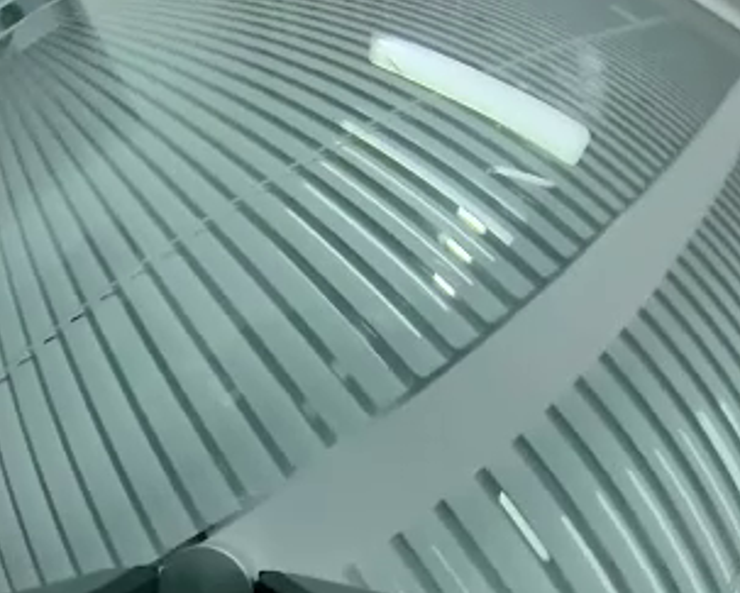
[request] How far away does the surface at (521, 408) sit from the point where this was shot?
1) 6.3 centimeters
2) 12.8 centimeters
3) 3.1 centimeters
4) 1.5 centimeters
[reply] 2
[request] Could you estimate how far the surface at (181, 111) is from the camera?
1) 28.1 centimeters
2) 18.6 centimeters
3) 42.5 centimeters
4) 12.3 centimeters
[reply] 1
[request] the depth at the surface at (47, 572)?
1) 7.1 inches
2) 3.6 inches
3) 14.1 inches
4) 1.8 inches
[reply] 2
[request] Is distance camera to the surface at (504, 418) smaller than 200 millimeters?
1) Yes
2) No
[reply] 1
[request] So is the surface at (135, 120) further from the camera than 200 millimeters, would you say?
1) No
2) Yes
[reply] 2
